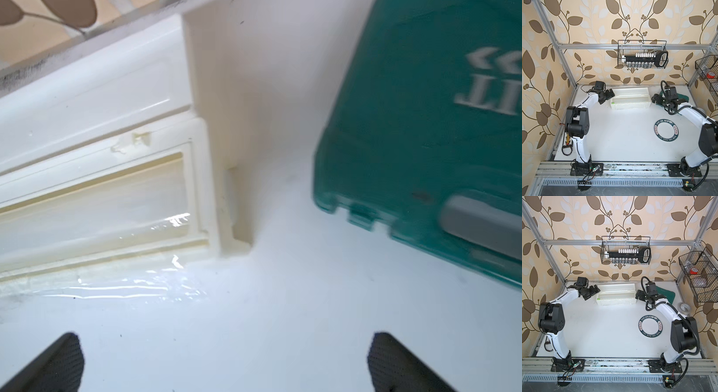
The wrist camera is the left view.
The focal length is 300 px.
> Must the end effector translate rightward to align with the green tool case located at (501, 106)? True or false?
true
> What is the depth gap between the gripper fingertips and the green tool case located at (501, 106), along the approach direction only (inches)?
4 inches
